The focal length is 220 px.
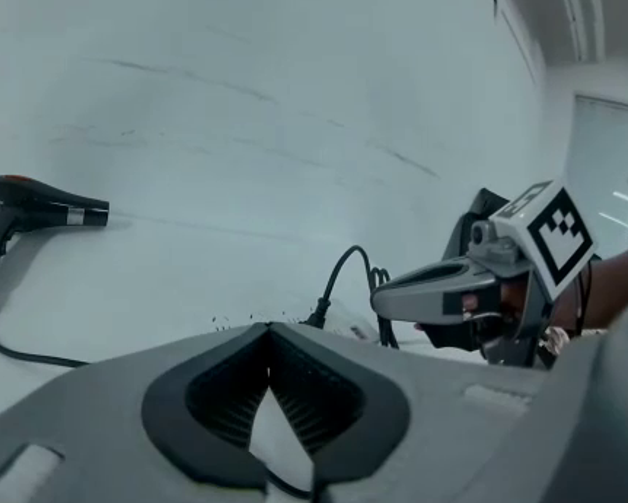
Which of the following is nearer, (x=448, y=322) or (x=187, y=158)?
(x=448, y=322)

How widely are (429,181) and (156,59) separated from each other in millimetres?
888

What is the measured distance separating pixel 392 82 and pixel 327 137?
272 millimetres

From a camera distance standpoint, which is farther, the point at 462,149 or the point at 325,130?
the point at 462,149

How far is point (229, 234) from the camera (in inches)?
18.64

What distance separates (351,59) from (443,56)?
0.419m

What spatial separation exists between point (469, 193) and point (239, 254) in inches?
43.25

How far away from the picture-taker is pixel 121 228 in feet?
1.033

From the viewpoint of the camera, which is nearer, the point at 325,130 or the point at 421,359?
the point at 421,359

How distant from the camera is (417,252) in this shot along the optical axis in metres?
0.935

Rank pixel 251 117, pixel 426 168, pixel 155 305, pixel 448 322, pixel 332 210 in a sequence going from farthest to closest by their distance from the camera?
1. pixel 426 168
2. pixel 332 210
3. pixel 251 117
4. pixel 155 305
5. pixel 448 322

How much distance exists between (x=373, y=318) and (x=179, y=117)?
0.515m

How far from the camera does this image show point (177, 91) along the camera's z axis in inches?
11.62

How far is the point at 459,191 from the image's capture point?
0.907 m

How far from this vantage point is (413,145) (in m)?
0.643

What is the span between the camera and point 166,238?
1.163 feet

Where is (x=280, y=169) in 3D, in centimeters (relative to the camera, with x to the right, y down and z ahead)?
(-7.4, -18.8, 47.8)

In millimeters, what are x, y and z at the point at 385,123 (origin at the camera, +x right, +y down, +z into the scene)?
(214, -352, 554)

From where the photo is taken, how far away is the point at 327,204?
23.19 inches

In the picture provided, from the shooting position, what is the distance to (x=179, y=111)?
31.7 cm

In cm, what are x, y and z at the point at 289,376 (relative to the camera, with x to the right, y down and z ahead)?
(-0.9, 5.6, 9.3)

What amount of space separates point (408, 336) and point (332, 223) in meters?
0.367

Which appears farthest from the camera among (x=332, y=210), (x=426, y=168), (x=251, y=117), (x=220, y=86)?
(x=426, y=168)
